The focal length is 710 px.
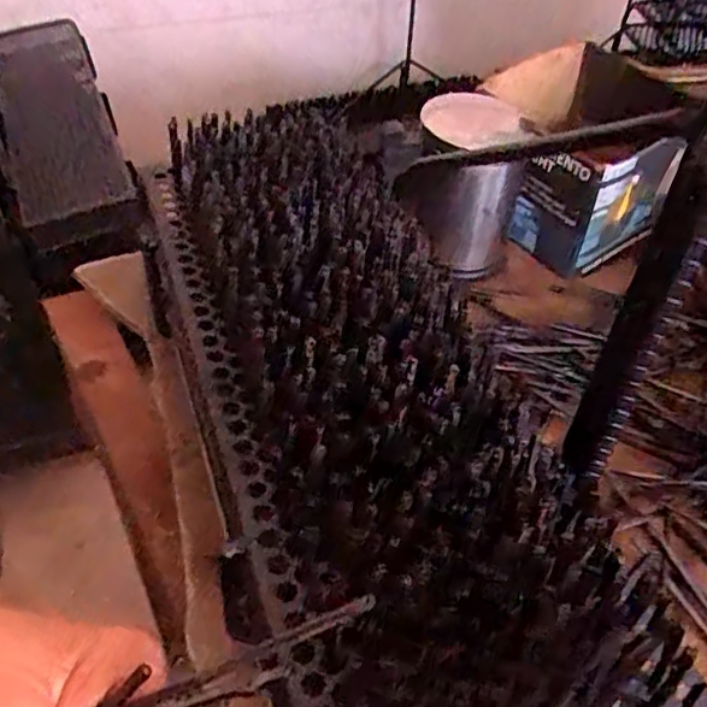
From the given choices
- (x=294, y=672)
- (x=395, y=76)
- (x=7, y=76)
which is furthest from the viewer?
(x=395, y=76)

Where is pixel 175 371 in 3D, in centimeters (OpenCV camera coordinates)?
(-11.3, 1.2, 46.4)

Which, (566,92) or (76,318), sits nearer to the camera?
(76,318)

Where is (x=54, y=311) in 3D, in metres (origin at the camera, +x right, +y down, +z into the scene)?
(-0.200, -0.028, 0.493)

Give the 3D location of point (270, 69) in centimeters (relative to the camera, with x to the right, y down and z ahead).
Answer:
(-18.6, -64.6, 164.9)

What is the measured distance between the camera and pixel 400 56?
66.18 inches

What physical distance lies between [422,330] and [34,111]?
1194 mm

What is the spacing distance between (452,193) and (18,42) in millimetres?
1078

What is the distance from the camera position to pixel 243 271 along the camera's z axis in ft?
1.164

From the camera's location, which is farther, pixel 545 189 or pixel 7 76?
pixel 7 76

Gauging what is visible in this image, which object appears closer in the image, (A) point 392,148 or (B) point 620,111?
(A) point 392,148

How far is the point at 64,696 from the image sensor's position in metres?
0.207

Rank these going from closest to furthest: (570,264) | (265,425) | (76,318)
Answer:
(265,425), (76,318), (570,264)

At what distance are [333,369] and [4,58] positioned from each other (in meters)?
1.239

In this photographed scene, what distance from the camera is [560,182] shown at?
51.3 centimetres

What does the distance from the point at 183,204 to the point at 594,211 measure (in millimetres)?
288

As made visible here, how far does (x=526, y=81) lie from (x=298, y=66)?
112.9 cm

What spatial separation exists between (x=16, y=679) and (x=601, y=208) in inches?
18.11

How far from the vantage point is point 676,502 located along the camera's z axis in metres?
0.395

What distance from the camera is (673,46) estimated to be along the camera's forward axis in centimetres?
114.7

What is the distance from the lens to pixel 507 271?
557 mm

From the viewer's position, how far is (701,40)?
1.101 m

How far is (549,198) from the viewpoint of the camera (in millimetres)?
532
